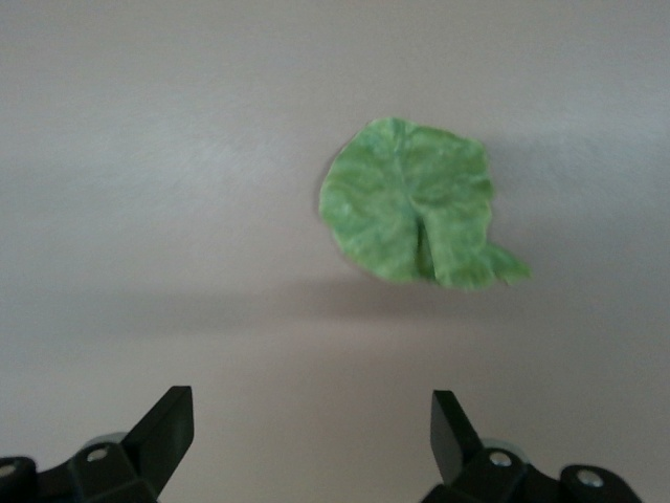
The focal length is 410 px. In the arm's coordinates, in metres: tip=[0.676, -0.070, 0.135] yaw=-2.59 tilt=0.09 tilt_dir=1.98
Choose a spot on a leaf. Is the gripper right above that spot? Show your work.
Leaf: pixel (408, 189)
Where the gripper would land: (326, 308)
Error right in the image ≈ 0.058 m
Error up in the image ≈ 0.085 m
Image right, in the arm's axes = (cos(yaw), sin(yaw)) = (cos(-2.59), sin(-2.59)) = (-0.852, -0.524)
Image up, in the arm's axes = (-sin(yaw), cos(yaw)) = (0.524, -0.852)
Move = error right × image right + error up × image up = 0.058 × (-0.852, -0.524) + 0.085 × (0.524, -0.852) = (-0.005, -0.103) m
Target = tip + move = (0.676, -0.070) + (-0.005, -0.103) = (0.671, -0.173) m
Distance to move = √((-0.005)² + (-0.103)²) = 0.103 m
Lined up (within 0.02 m)? 0.103 ≥ 0.02, so no
